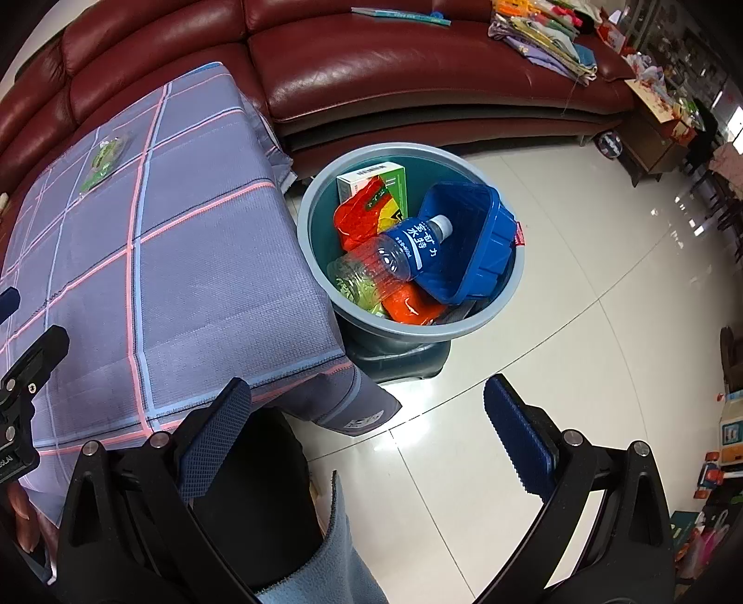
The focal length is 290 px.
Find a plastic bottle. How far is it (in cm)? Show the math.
Pixel: (372, 271)
Opposite edges: (377, 236), (413, 277)
Size in pixels = √((413 - 377)² + (277 - 236)²) = 55 px
Physical size ≈ 6.0 cm
Distance = focal length × physical size / size in pixels = 290 × 6.0 / 55 = 31.6 cm
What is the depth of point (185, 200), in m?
0.210
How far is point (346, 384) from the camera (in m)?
0.198
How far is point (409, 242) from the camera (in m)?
0.293
